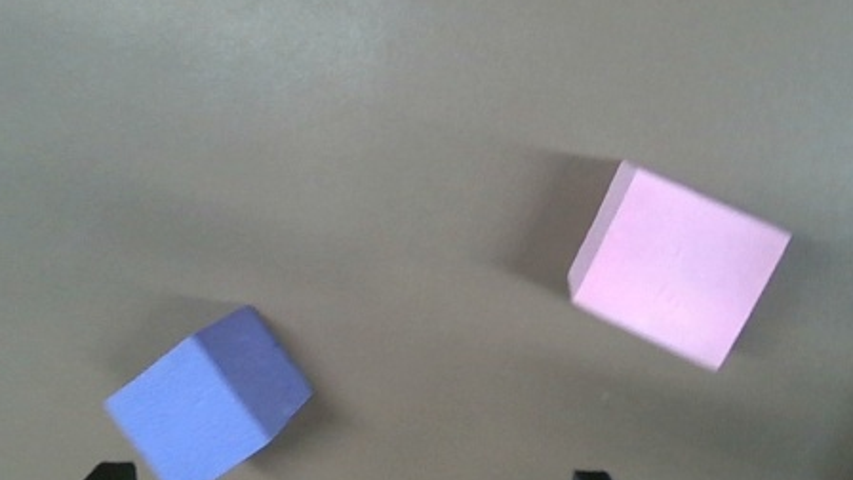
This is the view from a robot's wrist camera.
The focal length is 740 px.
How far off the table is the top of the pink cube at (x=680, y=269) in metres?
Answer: 0.060
